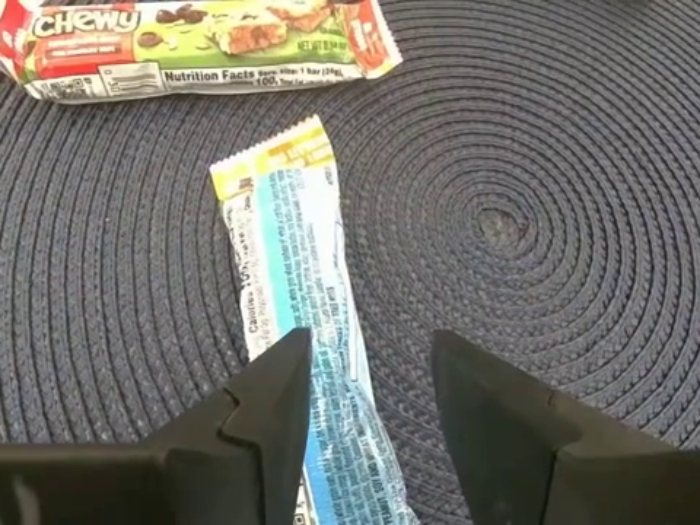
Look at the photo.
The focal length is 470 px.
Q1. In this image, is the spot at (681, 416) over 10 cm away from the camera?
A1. yes

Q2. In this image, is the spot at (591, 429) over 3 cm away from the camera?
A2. yes

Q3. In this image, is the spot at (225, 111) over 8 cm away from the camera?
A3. yes

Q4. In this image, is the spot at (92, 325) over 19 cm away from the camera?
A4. no

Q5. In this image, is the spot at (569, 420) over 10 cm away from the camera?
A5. no

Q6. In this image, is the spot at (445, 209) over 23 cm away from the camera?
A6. no

